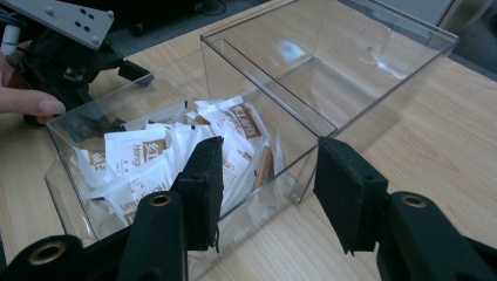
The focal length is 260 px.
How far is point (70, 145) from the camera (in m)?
0.211
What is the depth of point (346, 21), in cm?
31.9
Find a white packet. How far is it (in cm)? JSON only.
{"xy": [134, 146], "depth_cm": 21.6}
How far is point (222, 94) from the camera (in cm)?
27.2
